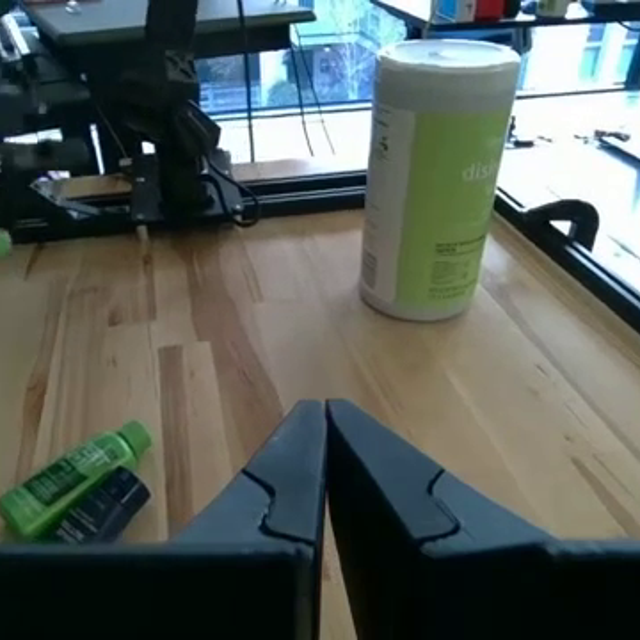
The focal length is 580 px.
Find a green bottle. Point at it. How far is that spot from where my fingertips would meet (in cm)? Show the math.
Where the fingertips would meet: at (332, 416), depth ≈ 10.9 cm
Green bottle: at (34, 505), depth ≈ 32.8 cm
Ahead = object depth - fingertip depth = 32.8 - 10.9 = 21.9 cm
Right of the fingertips ≈ -14.9 cm
Down from the fingertips ≈ 8.9 cm
Total distance = √(ahead² + right² + down²) = √(21.9² + (-14.9)² + 8.9²) = 27.9 cm
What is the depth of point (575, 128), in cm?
341.7
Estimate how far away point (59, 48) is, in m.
0.92
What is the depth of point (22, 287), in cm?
56.2
